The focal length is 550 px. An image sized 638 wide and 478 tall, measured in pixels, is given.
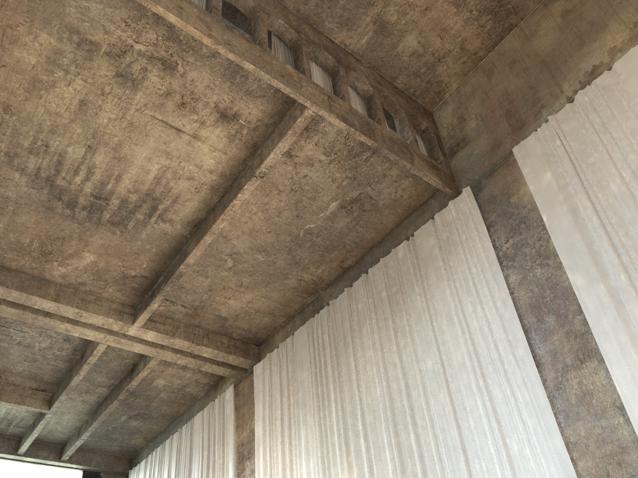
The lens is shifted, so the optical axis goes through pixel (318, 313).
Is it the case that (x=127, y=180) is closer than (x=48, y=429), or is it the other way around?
(x=127, y=180)

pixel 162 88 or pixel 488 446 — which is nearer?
pixel 488 446

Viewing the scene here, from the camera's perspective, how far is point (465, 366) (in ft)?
29.8

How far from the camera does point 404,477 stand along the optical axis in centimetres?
938

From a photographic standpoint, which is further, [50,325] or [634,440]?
[50,325]

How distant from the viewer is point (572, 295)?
8063mm

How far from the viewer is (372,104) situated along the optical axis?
1063 centimetres

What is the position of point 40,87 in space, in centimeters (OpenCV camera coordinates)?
(-446, -362, 878)

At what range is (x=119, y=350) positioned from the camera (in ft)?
49.5

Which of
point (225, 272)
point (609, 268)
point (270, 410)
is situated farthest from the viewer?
point (270, 410)

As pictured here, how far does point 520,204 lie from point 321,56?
15.2 ft

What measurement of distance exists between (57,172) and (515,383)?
8820 millimetres

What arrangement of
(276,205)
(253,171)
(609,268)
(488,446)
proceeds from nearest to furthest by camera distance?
(609,268) → (488,446) → (253,171) → (276,205)

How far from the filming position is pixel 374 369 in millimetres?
10934

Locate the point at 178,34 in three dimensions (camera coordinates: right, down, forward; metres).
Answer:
(-2.12, -4.21, 8.28)

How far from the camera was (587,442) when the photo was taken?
7.22 meters

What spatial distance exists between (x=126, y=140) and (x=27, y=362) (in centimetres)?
845

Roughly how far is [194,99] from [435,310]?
5572 mm

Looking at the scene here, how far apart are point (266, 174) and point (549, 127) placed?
201 inches

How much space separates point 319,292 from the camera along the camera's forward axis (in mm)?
13718

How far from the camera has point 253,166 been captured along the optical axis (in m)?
10.0

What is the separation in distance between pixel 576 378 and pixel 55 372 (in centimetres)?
1379

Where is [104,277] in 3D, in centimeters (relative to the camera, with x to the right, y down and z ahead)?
(-493, -81, 1260)
